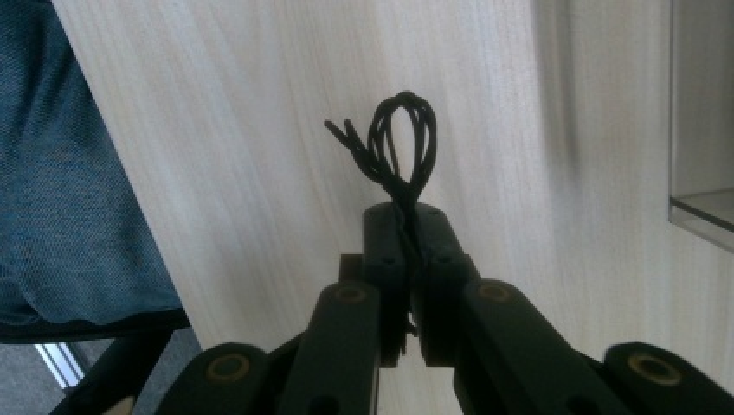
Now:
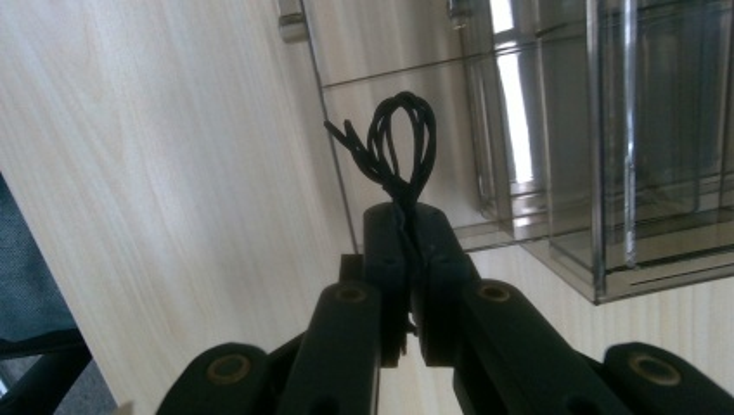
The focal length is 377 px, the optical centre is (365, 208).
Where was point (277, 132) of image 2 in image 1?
[496, 30]
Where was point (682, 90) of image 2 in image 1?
out of view
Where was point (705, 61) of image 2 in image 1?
out of view
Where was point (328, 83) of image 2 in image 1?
out of view
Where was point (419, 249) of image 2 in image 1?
on the gripper
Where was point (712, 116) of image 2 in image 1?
out of view
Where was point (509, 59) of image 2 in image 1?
out of view
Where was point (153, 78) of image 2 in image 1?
out of view
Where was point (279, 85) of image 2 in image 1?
out of view
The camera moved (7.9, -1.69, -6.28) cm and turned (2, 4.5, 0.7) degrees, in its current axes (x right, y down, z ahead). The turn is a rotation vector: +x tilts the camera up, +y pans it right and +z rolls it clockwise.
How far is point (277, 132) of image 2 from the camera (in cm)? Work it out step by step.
Same point in image 1: (496, 30)
Lens distortion: small
Corrected for the turn = (496, 30) rotated by (-2, -4.5, -0.7) degrees = (460, 48)
Shift in x = 460 - 277 = 183 px
Pixels from centre = 460 - 365 = 95 px
Depth = (focal length · move right - pixels from centre · move ahead) / shift = (377 · 7.9 - 95 · (-6.28)) / 183 = (2978.3 - (-596.6)) / 183 = 3574.9 / 183 = 19.5 cm
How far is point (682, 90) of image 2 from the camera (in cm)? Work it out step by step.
Same point in image 1: out of view, so can't triangulate
Depth by eye ≈ 19.6 cm
